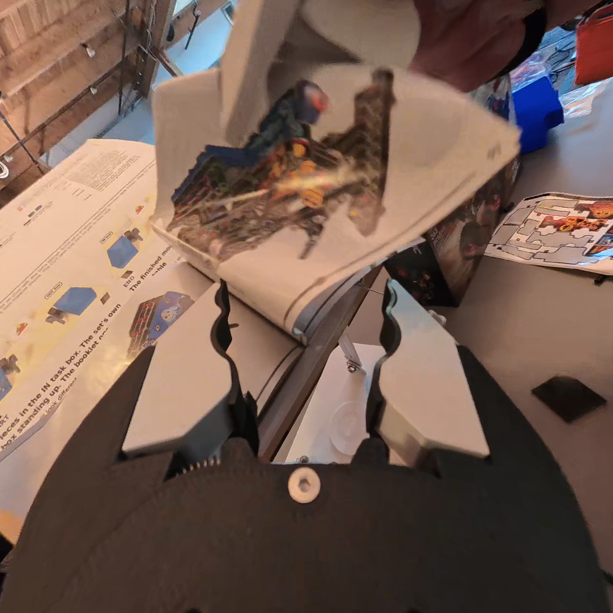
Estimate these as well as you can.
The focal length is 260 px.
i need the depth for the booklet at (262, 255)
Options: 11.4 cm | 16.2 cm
11.4 cm
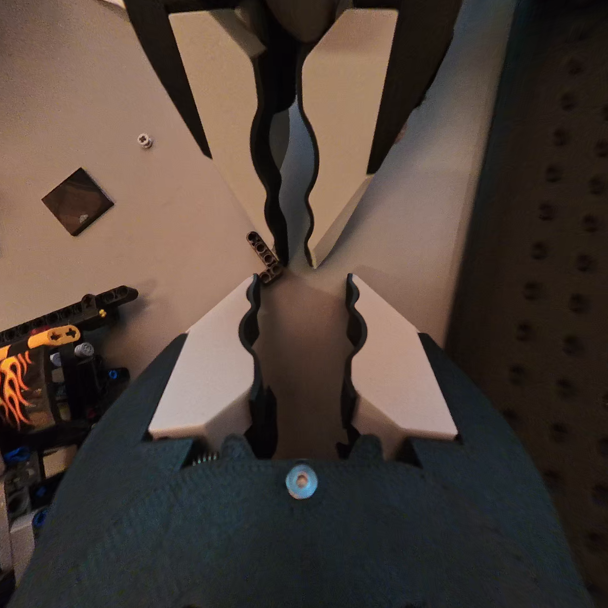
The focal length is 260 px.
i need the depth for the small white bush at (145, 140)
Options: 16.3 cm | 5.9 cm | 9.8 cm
16.3 cm
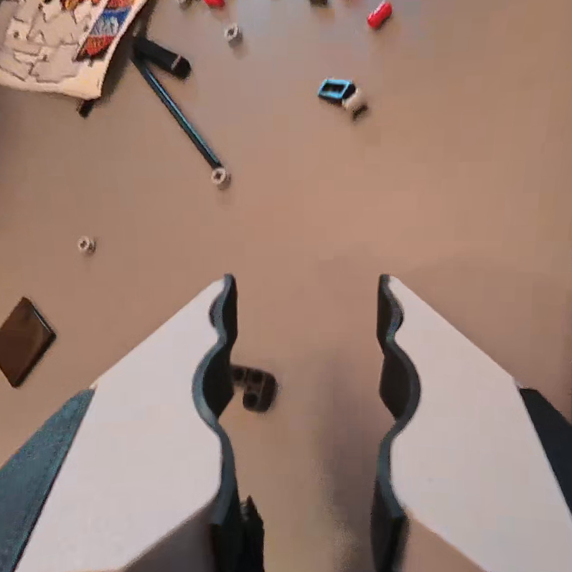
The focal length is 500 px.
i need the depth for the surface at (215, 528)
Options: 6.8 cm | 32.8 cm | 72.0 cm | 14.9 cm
6.8 cm
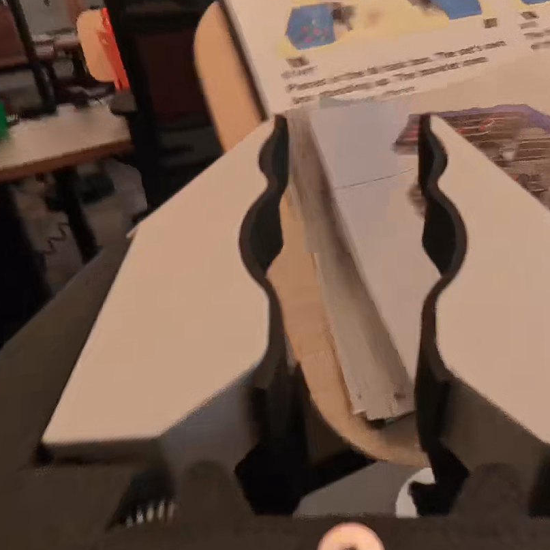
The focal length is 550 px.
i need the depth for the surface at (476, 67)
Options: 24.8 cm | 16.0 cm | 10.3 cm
24.8 cm
